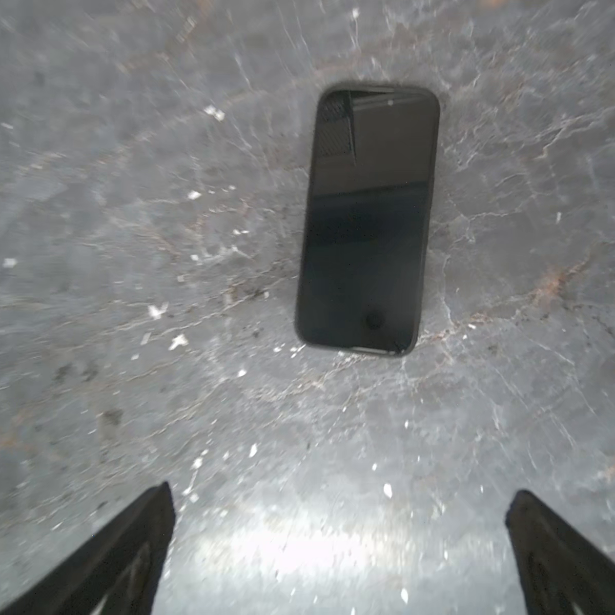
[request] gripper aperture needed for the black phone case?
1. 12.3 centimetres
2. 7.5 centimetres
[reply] 2.
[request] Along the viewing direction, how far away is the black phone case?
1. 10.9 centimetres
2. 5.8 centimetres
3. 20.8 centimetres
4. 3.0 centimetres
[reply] 3.
